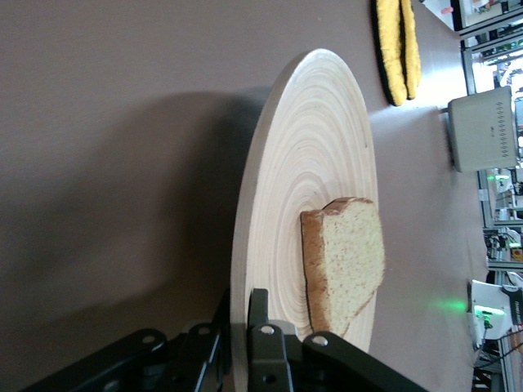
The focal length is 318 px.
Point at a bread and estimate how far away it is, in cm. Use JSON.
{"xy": [347, 262], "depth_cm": 26.3}
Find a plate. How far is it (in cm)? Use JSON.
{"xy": [310, 163], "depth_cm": 24.5}
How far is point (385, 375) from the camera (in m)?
0.09
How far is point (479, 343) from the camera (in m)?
1.09
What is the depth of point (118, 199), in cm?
17.7
